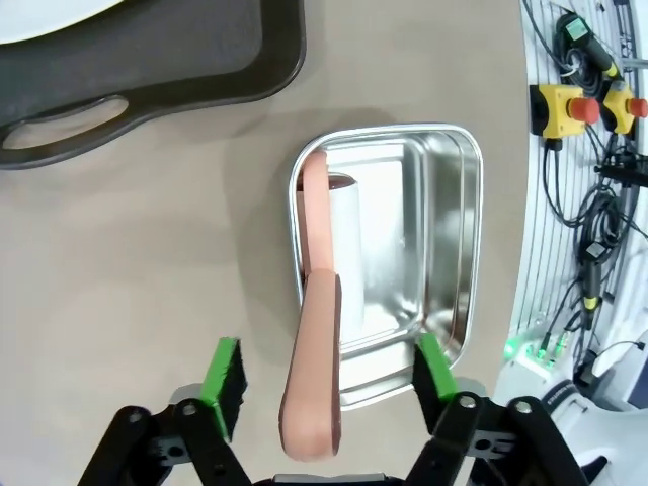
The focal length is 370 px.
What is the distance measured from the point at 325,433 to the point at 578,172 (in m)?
0.680

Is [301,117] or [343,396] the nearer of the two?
[301,117]

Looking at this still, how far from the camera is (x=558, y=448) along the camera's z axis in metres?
0.073

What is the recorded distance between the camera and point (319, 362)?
0.422 feet

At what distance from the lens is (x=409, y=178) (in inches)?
10.37

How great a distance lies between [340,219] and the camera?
0.667ft

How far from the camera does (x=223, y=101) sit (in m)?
0.180

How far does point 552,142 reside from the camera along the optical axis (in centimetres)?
47.9

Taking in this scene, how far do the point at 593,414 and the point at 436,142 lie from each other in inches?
22.01

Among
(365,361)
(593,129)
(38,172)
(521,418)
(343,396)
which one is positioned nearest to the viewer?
(521,418)

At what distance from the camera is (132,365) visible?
23.7cm

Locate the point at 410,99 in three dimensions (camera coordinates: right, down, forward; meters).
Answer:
(0.064, -0.108, 0.247)

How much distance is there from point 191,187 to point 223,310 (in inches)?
3.47

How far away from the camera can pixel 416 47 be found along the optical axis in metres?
0.234

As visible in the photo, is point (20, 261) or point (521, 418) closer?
point (521, 418)

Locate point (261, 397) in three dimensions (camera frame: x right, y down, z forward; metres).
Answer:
(-0.050, 0.123, 0.284)

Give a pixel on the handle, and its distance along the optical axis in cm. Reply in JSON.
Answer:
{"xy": [315, 384], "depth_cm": 11.9}

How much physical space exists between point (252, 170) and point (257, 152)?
1.2 centimetres
